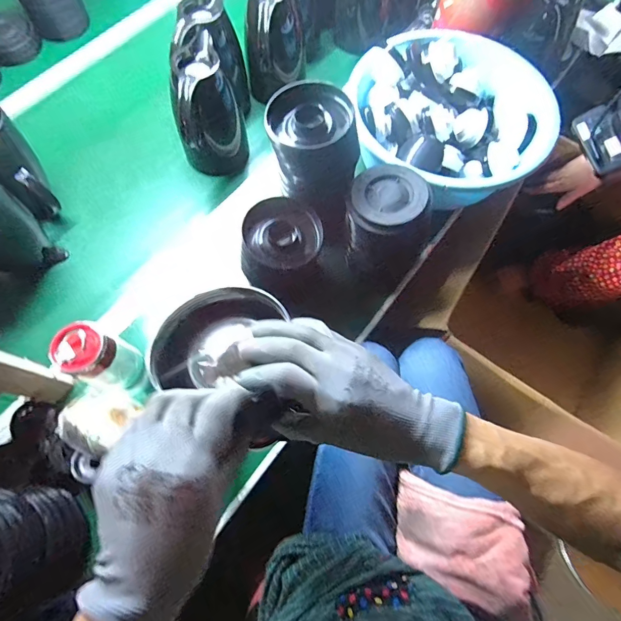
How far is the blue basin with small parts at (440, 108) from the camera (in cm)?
70.2
